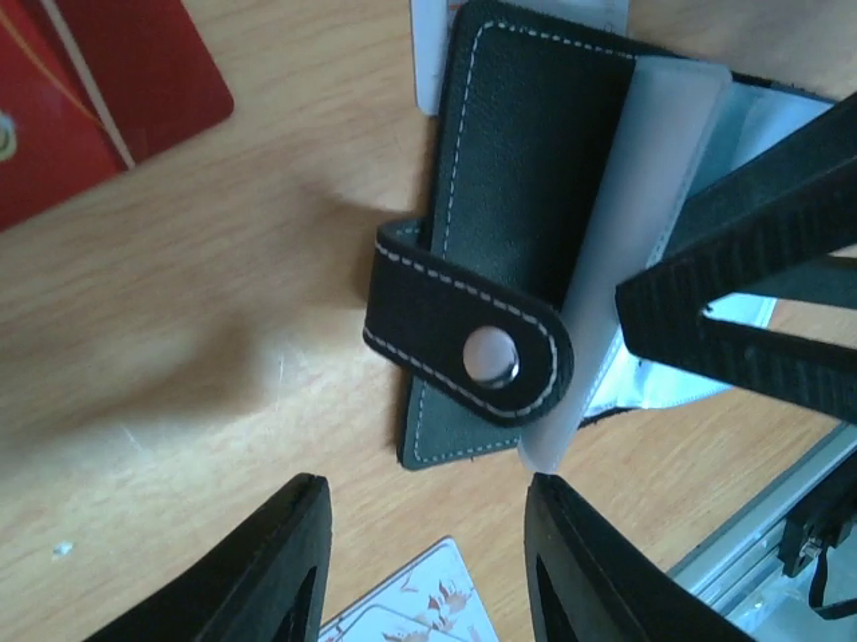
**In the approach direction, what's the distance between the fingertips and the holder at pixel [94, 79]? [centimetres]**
1.0 centimetres.

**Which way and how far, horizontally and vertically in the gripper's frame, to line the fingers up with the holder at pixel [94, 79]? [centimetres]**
4.8 centimetres to the left / 7.0 centimetres up.

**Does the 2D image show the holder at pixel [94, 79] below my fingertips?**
No.

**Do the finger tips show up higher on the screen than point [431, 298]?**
No.

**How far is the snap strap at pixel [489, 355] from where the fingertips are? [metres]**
0.033 metres.

